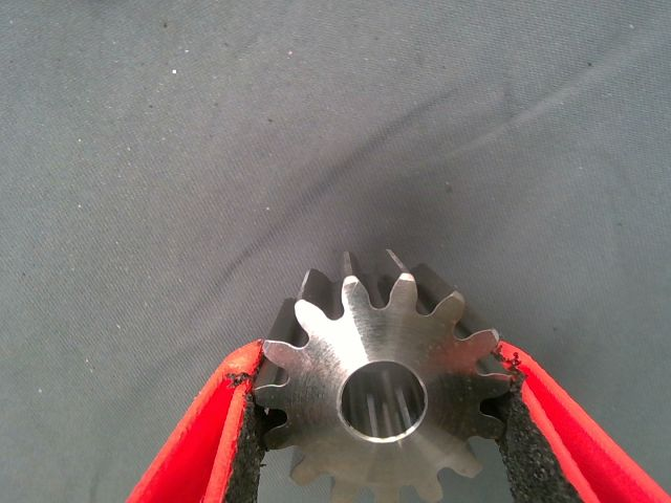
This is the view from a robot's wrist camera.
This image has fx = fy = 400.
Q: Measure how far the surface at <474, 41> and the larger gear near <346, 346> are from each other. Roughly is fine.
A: It comes to 0.10 m.
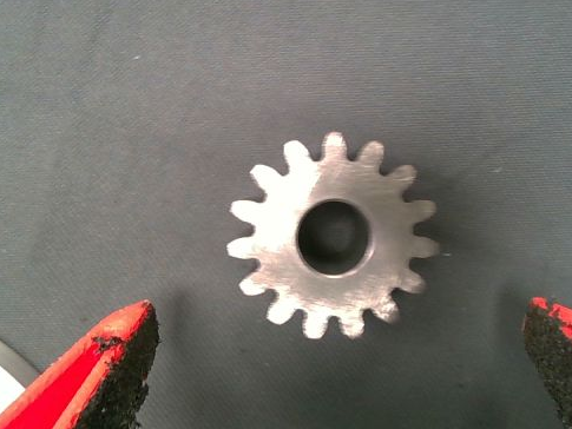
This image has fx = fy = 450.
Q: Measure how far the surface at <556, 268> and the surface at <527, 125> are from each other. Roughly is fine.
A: It comes to 0.04 m.
